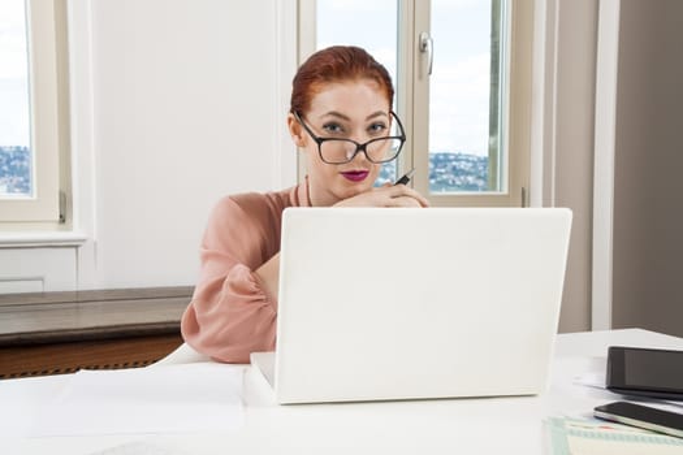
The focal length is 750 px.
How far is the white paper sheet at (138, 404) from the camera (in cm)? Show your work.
Edge pixels: (41, 413), (243, 404)
True size: about 23.1 cm
Size in the image = sqrt((243 - 41)^2 + (413 - 404)^2) = 202 px
Depth = focal length * true size / size in the image = 750 * 23.1 / 202 = 85.8 cm
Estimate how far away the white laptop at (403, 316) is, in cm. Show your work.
Edge pixels: (278, 300), (562, 300)
True size: about 31.8 cm
Size in the image = 562 - 278 = 284 px
Depth = focal length * true size / size in the image = 750 * 31.8 / 284 = 84.0 cm
